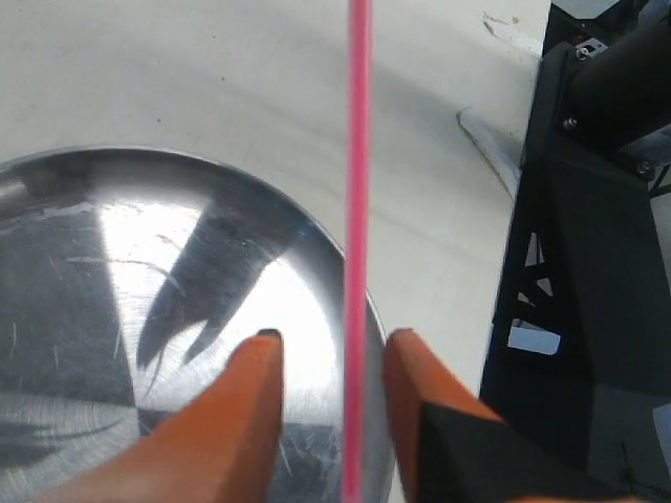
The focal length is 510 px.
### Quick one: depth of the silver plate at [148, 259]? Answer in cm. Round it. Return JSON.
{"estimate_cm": 27}

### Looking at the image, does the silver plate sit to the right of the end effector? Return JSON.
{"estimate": false}

